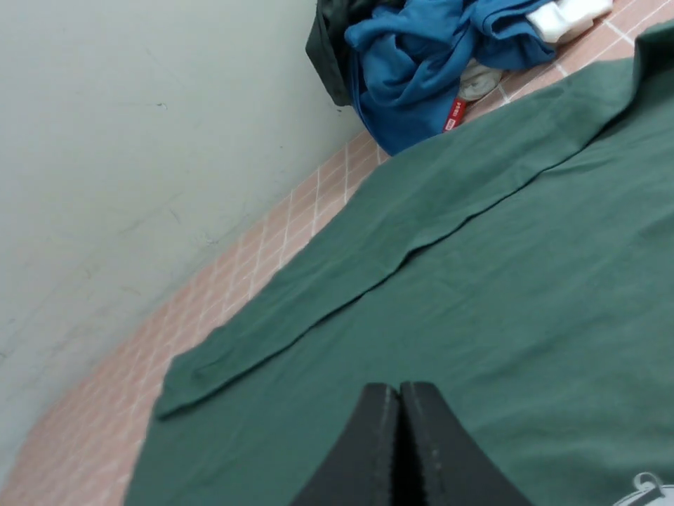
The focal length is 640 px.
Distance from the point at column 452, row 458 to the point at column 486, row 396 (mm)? about 258 millimeters
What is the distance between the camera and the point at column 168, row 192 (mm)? about 831 millimeters
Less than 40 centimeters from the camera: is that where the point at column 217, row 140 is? no
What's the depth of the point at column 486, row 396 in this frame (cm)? about 33.1 centimeters
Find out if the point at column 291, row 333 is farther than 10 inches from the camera yes
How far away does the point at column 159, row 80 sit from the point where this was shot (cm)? about 74.6 centimeters
